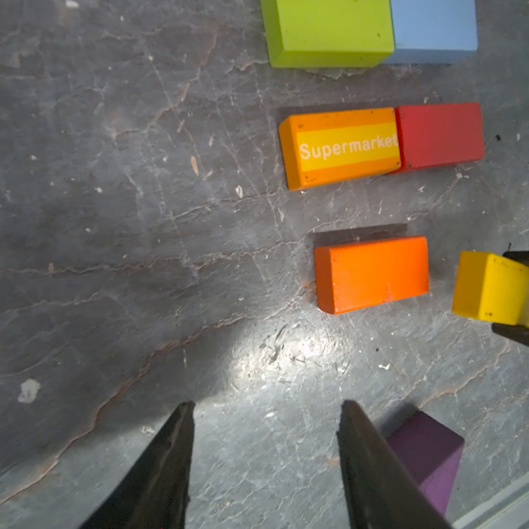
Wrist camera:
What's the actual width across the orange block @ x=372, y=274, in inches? 1.2 in
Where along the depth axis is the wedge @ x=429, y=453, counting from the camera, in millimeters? 157 mm
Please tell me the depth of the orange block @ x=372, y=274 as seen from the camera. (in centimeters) 14.4 cm
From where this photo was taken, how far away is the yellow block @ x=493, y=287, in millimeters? 139 mm
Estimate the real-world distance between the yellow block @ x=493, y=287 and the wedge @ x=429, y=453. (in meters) 0.089 m
